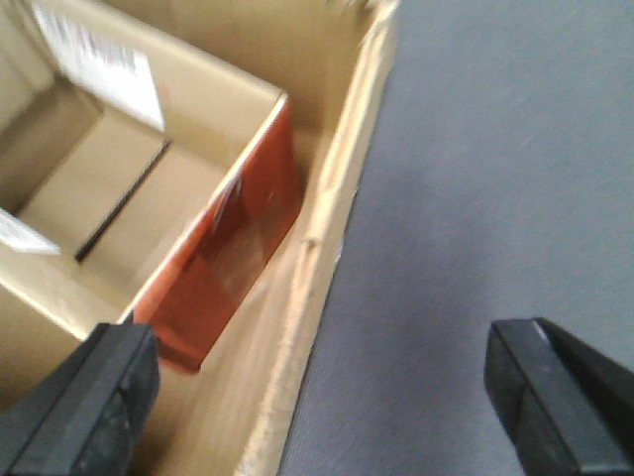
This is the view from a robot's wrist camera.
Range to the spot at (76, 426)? 2.9 inches
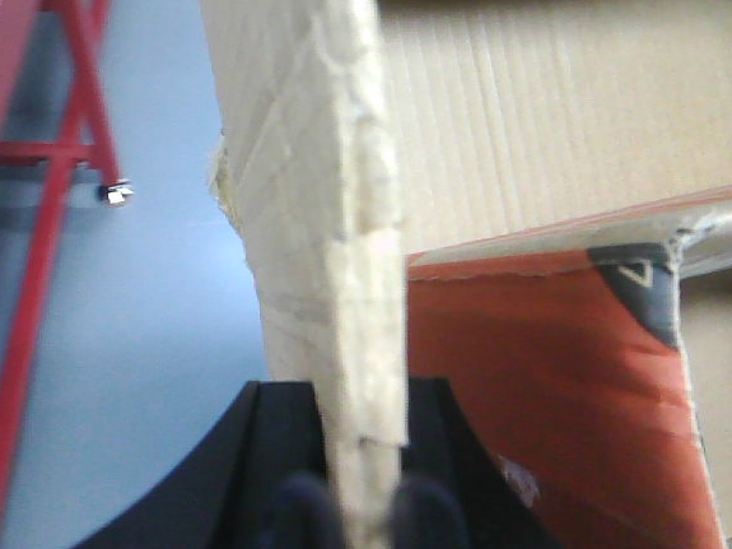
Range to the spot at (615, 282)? 5.0 inches
